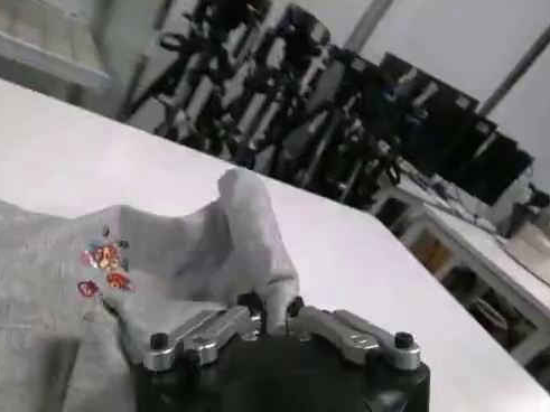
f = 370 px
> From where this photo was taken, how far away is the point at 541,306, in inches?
about 44.6 in
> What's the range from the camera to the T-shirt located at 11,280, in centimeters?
about 20.4 cm
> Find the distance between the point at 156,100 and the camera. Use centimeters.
about 117.2 cm
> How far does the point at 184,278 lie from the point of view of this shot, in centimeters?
about 27.4 cm
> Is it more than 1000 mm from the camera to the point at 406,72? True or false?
true
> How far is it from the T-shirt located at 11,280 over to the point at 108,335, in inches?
about 2.6 in
